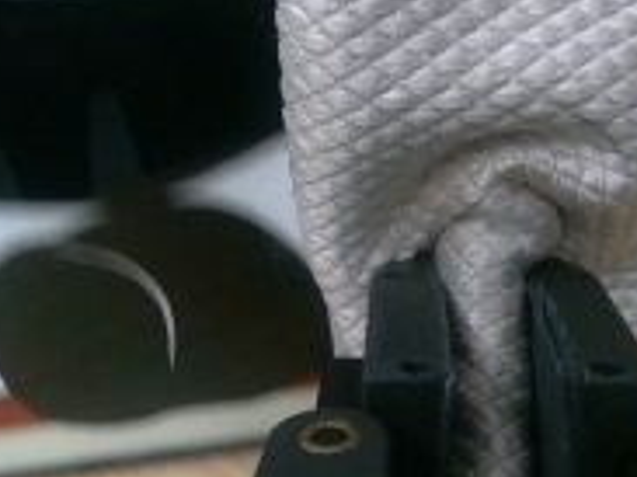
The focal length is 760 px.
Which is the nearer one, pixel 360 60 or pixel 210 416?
pixel 360 60

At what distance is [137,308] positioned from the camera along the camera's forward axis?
6.09 inches

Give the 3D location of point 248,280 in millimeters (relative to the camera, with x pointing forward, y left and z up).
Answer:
(153, 13, -9)

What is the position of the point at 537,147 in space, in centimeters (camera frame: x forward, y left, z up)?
(9.1, -2.7, 1.1)

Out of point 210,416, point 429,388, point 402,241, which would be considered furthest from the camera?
point 210,416

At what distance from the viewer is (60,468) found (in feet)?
0.469

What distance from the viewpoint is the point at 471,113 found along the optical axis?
3.52 inches

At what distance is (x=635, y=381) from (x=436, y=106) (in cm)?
3.9

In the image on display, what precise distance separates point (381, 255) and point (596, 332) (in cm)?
3.0

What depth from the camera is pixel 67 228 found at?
158mm

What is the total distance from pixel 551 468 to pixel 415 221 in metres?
0.035

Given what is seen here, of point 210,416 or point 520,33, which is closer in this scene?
point 520,33

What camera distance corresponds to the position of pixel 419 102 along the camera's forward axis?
89mm

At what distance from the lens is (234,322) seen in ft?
0.494

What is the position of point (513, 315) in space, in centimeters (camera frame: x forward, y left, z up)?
(9.1, -2.4, -0.9)

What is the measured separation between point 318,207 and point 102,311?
0.075m

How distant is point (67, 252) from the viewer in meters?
0.157

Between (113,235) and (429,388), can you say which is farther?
(113,235)

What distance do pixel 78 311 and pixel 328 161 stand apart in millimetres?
82

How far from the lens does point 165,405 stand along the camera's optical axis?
5.76 inches

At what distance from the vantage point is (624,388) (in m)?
0.070

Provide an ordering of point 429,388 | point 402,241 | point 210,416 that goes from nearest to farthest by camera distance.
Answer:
1. point 429,388
2. point 402,241
3. point 210,416
